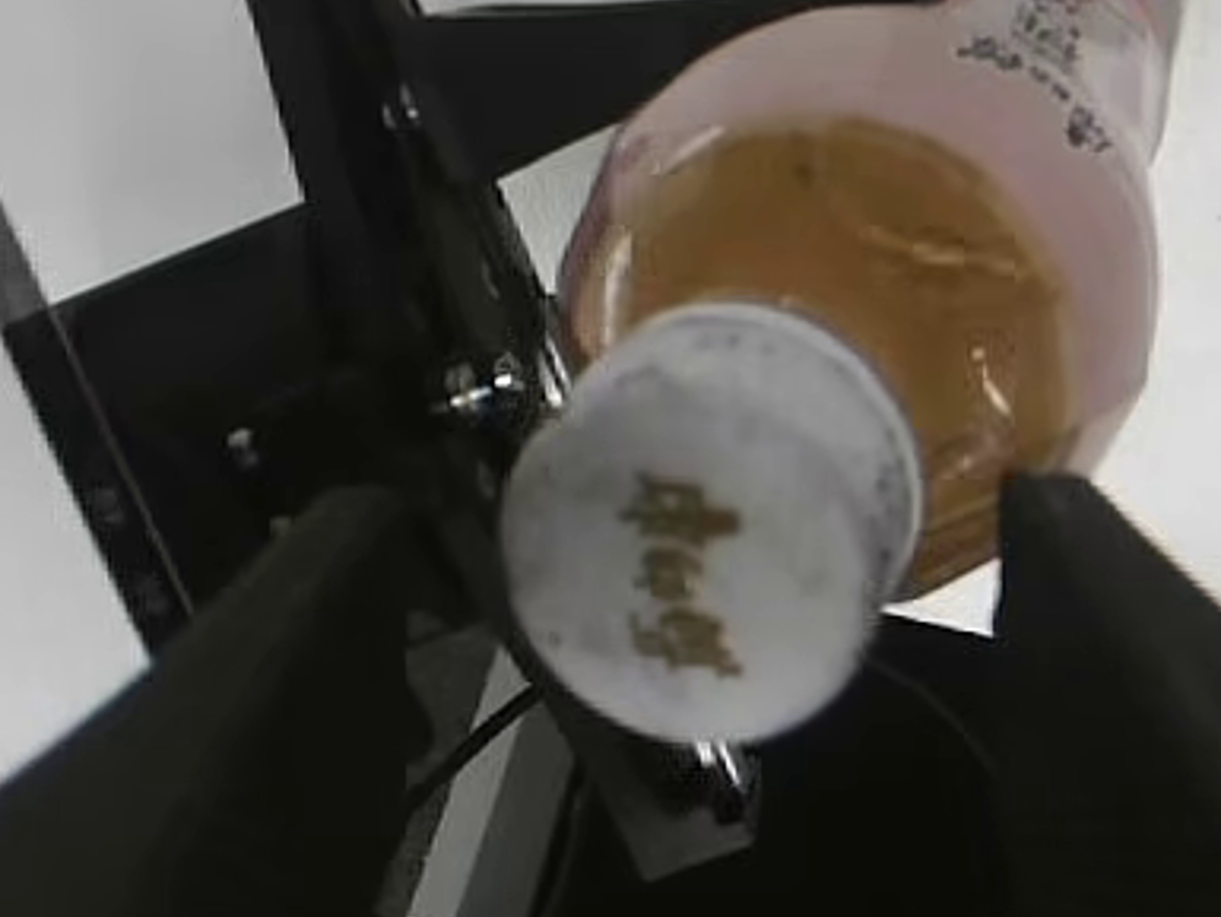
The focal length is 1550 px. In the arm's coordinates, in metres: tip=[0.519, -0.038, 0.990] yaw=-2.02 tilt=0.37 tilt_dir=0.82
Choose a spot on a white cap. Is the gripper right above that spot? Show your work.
White cap: at (715, 518)
Spot straight below the gripper: (702, 595)
Gap right in the picture ~ 0.006 m
Gap up in the picture ~ 0.014 m
Picture right, in the arm's axes = (cos(yaw), sin(yaw)) = (cos(-2.02), sin(-2.02)) = (-0.434, -0.901)
Picture up, in the arm's axes = (-sin(yaw), cos(yaw)) = (0.901, -0.434)
Move = gap right * picture right + gap up * picture up = 0.006 * (-0.434, -0.901) + 0.014 * (0.901, -0.434) = (0.010, -0.011) m
New position = tip + move = (0.519, -0.038) + (0.010, -0.011) = (0.529, -0.049) m
Distance to move = sqrt(0.010**2 + (-0.011)**2) = 0.015 m
Lined up (within 0.02 m)? 0.015 < 0.02, so yes
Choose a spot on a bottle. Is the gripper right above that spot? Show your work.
Bottle: at (861, 261)
Spot straight below the gripper: (702, 595)
Gap right in the picture ~ 0.007 m
Gap up in the picture ~ 0.021 m
Picture right, in the arm's axes = (cos(yaw), sin(yaw)) = (cos(-2.02), sin(-2.02)) = (-0.434, -0.901)
Picture up, in the arm's axes = (-sin(yaw), cos(yaw)) = (0.901, -0.434)
Move = gap right * picture right + gap up * picture up = 0.007 * (-0.434, -0.901) + 0.021 * (0.901, -0.434) = (0.016, -0.015) m
New position = tip + move = (0.519, -0.038) + (0.016, -0.015) = (0.535, -0.053) m
Distance to move = sqrt(0.016**2 + (-0.015)**2) = 0.022 m
Lined up (within 0.02 m)? 0.022 >= 0.02, so no
